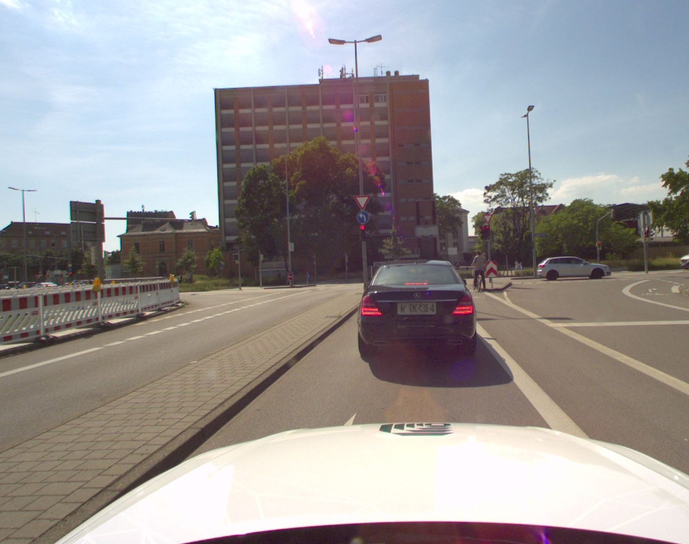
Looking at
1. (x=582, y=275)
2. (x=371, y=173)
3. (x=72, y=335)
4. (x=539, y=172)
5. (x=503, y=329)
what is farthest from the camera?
(x=539, y=172)

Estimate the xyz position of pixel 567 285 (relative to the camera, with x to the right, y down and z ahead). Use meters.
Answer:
(11.07, 0.68, 20.21)

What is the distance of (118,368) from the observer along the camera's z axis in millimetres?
7441

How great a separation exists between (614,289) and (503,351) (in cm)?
1361

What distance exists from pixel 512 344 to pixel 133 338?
8530 millimetres

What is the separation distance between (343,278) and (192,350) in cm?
5027

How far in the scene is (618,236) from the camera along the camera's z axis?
47.2 m

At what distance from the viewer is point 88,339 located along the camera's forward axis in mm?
11714

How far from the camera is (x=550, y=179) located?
7023 centimetres

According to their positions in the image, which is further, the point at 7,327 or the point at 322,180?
the point at 322,180

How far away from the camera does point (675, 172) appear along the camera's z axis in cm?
4656

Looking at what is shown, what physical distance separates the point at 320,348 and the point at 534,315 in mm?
6187

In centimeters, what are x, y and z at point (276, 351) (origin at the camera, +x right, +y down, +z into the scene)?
(-101, 121, 708)

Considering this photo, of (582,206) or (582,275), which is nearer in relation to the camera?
(582,275)

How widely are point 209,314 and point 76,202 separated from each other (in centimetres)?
1794

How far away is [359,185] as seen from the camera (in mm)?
60525

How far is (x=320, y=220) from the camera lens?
196ft

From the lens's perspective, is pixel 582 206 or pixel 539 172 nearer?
pixel 582 206

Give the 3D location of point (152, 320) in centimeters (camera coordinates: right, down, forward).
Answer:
(-604, 151, 1519)

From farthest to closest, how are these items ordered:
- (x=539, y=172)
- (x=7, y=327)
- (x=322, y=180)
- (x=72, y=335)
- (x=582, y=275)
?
(x=539, y=172) → (x=322, y=180) → (x=582, y=275) → (x=7, y=327) → (x=72, y=335)

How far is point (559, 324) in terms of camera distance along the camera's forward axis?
9199mm

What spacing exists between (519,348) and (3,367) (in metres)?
8.83

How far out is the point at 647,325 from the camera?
28.2 ft
